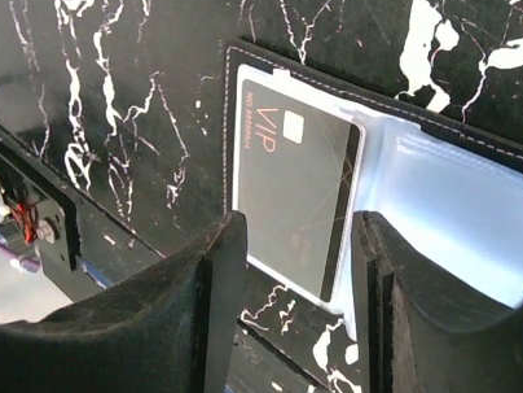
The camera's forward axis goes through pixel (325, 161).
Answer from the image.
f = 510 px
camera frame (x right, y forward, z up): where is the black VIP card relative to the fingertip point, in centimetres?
(-0.3, 4.2, 2.1)
